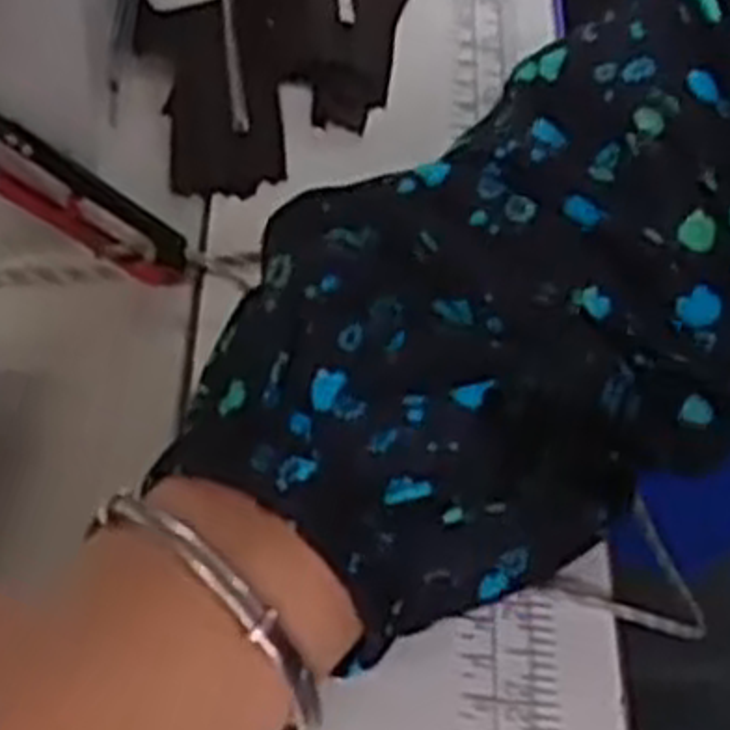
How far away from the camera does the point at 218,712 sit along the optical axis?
27.6cm

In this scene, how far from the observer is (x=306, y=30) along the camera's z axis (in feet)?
1.461

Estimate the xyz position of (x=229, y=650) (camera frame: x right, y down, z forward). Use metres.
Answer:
(-0.027, 0.056, 0.276)

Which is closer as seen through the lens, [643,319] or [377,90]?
[643,319]

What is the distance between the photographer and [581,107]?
0.344 m

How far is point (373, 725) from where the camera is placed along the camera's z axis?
32.9 centimetres

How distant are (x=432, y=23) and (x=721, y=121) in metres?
0.148

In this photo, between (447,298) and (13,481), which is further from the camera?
(13,481)

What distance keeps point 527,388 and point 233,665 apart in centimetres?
8.4

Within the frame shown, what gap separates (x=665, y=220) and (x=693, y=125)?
0.025 meters

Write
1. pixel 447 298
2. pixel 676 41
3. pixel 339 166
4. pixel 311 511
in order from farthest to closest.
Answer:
pixel 339 166 → pixel 676 41 → pixel 447 298 → pixel 311 511

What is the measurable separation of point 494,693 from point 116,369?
13.3 centimetres

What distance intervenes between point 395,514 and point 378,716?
66 millimetres

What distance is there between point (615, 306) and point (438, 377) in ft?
0.174

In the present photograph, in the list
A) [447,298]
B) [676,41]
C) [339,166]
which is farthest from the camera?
[339,166]

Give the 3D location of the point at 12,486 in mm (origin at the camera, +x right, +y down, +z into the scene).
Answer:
(-92, 32, 360)

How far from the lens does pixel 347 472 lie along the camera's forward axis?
28.9 centimetres

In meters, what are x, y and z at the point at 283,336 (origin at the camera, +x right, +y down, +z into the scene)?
(-0.018, -0.006, 0.310)

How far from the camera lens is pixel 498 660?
13.52 inches

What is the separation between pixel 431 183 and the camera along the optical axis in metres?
0.327

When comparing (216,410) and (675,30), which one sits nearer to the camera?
(216,410)

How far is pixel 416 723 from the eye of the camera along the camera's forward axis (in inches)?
13.05

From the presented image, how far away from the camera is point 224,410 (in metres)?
0.307
